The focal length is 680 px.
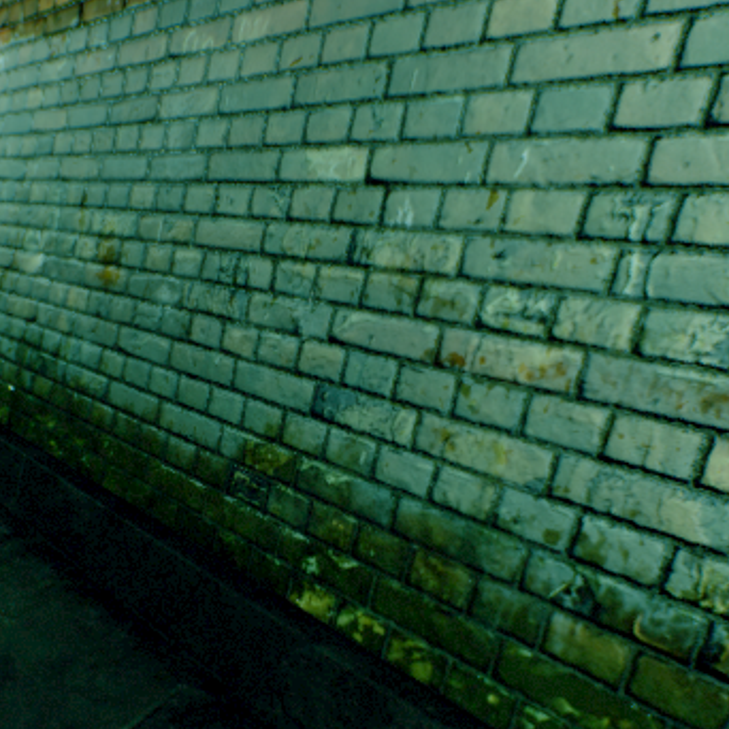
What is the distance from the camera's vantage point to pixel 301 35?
1876 mm

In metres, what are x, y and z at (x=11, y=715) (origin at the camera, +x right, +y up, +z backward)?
(-0.85, -0.85, -1.47)

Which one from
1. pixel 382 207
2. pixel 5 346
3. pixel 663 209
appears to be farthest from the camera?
pixel 5 346

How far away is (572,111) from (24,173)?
237cm

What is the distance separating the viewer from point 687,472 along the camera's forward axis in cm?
115

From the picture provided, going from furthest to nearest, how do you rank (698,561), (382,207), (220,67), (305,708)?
(220,67), (382,207), (305,708), (698,561)

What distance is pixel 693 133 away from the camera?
4.07 feet

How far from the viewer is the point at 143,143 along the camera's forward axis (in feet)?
7.57

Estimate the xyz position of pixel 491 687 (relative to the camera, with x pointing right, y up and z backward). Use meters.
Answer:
(0.24, -0.63, -1.28)

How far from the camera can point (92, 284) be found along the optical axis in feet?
7.95

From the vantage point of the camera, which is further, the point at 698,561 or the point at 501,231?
the point at 501,231

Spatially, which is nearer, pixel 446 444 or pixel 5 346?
pixel 446 444

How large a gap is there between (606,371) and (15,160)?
2.71 meters

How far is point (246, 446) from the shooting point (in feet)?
5.93

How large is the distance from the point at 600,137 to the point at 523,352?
0.39 meters

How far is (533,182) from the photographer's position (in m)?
1.41

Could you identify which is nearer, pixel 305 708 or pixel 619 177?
pixel 619 177

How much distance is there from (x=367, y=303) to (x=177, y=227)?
825mm

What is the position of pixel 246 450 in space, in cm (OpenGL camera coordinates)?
(-32, -24, -180)

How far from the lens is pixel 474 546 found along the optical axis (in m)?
1.35

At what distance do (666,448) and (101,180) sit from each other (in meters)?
2.08

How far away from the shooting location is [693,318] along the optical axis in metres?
1.19

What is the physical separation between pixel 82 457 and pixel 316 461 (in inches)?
44.8
